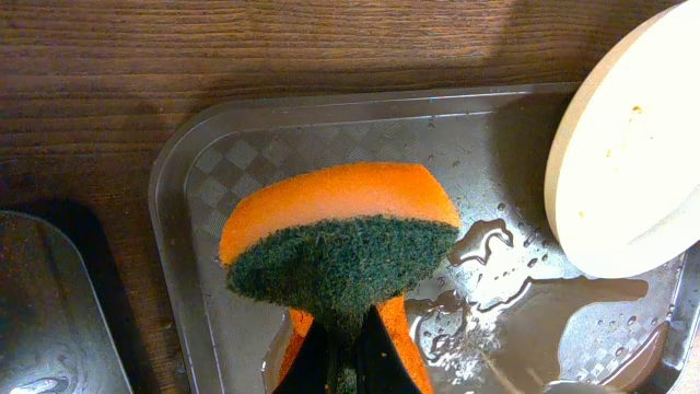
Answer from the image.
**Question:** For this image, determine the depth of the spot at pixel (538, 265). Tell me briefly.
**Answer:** The depth is 0.263 meters.

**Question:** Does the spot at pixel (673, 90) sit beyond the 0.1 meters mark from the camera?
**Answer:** Yep.

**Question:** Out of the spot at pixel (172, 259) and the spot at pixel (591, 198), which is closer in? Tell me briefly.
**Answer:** the spot at pixel (172, 259)

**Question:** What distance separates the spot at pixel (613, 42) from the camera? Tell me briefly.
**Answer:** The depth is 0.230 meters.

